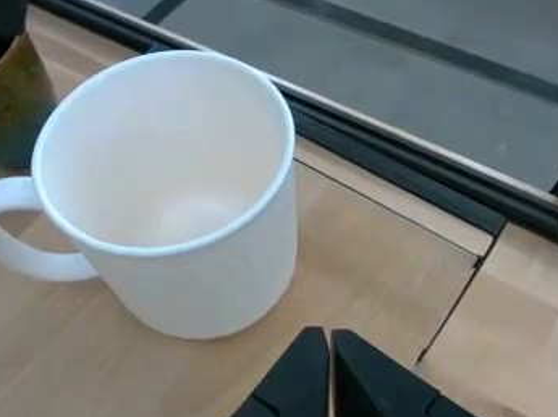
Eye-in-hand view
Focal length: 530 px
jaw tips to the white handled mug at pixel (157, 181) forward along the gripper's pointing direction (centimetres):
13.0
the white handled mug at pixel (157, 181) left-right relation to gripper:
left
